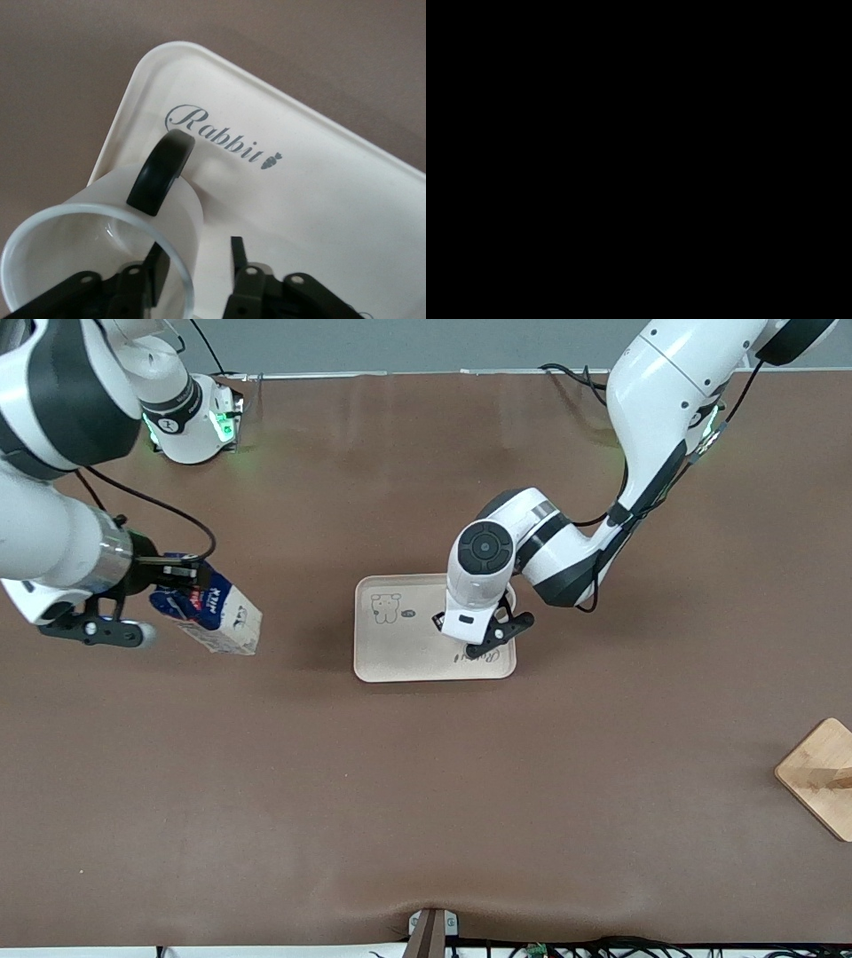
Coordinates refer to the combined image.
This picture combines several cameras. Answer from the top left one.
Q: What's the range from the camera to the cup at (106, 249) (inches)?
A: 8.0 inches
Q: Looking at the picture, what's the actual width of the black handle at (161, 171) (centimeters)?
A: 1.6 centimeters
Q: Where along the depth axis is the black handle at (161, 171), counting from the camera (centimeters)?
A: 11.9 centimeters
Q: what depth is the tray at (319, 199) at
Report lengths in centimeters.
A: 19.2 centimeters
